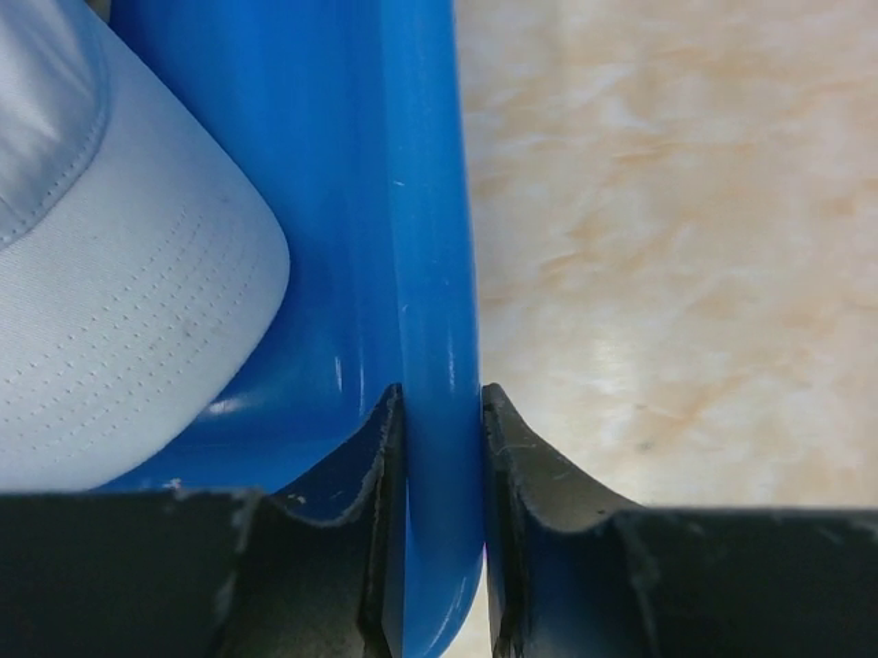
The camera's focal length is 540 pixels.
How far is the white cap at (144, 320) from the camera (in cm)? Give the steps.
True size ≈ 13.7 cm
Opposite edges: (144, 66), (144, 459)
Size in the image = 459 - 66 = 393 px
Distance from the camera = focal length * true size / size in the image = 540 * 13.7 / 393 = 18.8 cm
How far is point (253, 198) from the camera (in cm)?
21.6
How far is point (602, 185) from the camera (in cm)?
25.0
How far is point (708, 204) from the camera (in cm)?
25.3
